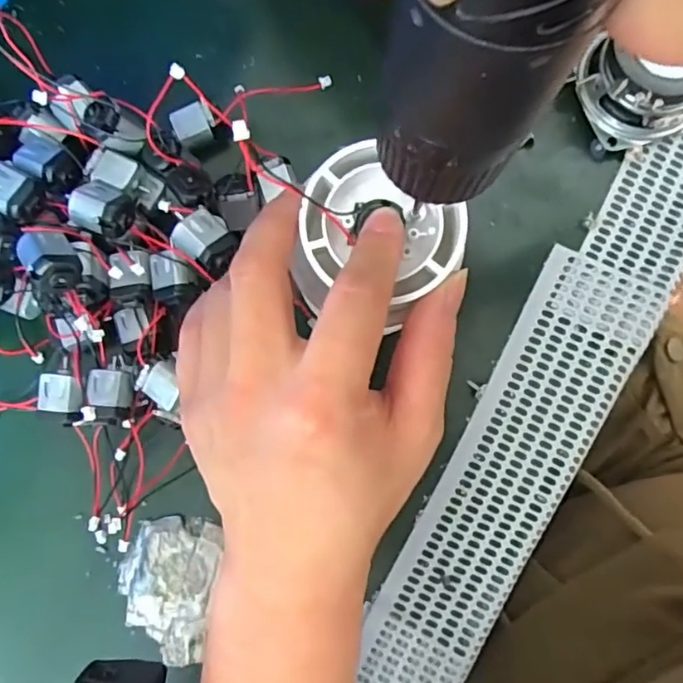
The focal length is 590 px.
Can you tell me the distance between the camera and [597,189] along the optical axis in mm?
274

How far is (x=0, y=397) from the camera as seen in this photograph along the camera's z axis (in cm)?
26.7

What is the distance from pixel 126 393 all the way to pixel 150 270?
54mm

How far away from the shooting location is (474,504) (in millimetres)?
270

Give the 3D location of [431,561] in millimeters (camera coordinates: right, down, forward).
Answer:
(41, 100, 269)

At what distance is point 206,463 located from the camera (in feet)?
0.657

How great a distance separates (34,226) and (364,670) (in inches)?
9.61

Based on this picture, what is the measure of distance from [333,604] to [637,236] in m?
0.206

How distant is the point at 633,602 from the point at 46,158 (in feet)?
1.058

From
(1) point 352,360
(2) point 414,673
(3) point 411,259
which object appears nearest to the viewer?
(1) point 352,360

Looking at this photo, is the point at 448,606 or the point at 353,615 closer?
the point at 353,615

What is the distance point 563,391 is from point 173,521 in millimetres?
188

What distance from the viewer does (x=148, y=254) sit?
250 mm

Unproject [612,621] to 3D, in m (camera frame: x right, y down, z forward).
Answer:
(0.123, 0.127, 0.274)

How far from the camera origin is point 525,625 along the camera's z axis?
297 millimetres

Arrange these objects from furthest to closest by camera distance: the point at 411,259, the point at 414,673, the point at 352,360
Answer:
the point at 414,673 → the point at 411,259 → the point at 352,360

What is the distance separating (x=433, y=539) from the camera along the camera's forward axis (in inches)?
10.62

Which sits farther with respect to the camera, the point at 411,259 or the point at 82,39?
the point at 82,39

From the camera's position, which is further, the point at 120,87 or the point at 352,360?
the point at 120,87

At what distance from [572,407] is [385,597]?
0.120 m

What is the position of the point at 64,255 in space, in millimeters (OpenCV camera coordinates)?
(-106, -33, 220)

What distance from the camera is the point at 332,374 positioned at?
0.161 meters

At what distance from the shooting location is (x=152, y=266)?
248mm
